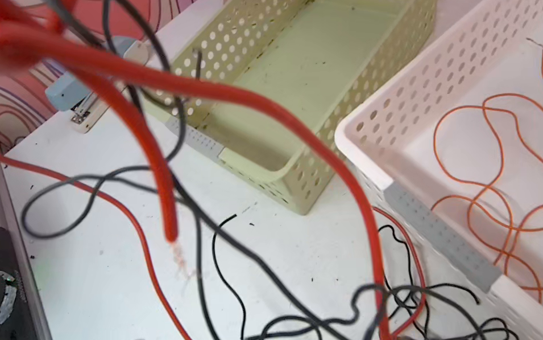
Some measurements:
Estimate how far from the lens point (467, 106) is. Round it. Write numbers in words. thirty-six centimetres
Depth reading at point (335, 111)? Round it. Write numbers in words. thirty-one centimetres
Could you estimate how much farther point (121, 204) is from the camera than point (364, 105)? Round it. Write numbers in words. fifteen centimetres
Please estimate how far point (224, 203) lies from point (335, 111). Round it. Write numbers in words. sixteen centimetres
